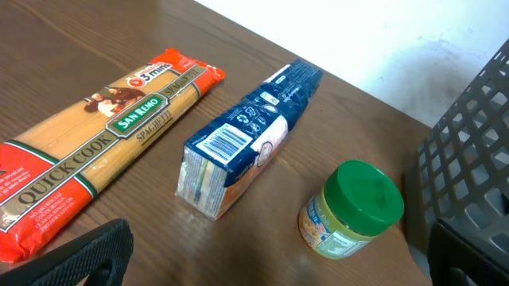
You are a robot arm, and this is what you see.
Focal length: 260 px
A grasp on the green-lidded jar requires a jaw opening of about 6.1 cm.
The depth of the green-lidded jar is 21.1 cm.
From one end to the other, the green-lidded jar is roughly 10.1 cm.
